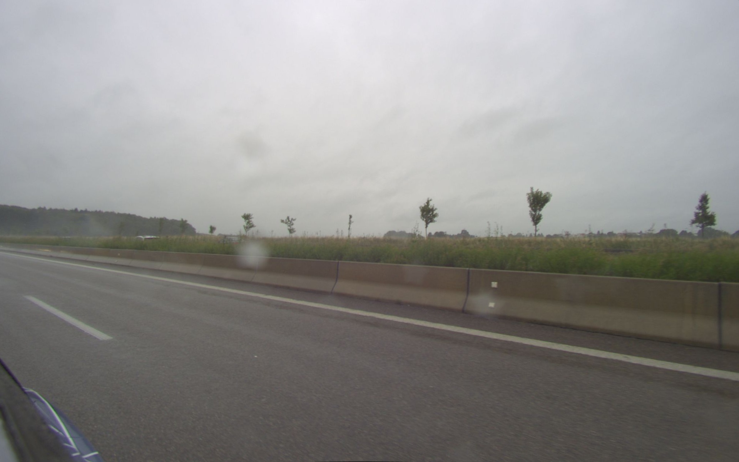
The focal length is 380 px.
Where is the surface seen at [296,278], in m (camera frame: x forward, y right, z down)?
(10.46, -1.83, 1.31)

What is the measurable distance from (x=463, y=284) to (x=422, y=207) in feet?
98.1

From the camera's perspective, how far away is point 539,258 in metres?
7.30

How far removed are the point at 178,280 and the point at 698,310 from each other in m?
13.2

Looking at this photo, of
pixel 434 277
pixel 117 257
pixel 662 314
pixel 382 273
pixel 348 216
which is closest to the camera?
pixel 662 314

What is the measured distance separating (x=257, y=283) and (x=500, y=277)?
7.24 meters

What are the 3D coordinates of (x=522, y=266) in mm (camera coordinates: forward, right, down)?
(7264, 2995, 670)

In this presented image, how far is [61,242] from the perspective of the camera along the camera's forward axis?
30.4 meters

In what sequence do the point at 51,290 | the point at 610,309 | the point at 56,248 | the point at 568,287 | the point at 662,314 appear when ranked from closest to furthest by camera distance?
the point at 662,314
the point at 610,309
the point at 568,287
the point at 51,290
the point at 56,248

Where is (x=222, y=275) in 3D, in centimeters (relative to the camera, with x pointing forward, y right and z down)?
(1281, -471, 149)

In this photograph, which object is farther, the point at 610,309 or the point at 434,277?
the point at 434,277

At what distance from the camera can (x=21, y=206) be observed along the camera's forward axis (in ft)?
11.7

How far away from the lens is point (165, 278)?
13.5 meters

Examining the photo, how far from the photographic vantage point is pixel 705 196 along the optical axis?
23926mm

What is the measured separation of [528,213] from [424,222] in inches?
380

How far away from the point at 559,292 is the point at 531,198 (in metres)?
26.2

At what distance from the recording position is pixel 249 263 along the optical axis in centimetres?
1201

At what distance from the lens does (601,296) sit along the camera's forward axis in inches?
229

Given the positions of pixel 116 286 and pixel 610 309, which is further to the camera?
pixel 116 286

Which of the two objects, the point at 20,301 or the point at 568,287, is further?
the point at 20,301

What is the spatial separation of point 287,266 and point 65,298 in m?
5.31

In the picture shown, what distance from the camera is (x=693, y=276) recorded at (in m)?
5.63

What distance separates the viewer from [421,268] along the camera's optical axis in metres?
7.95
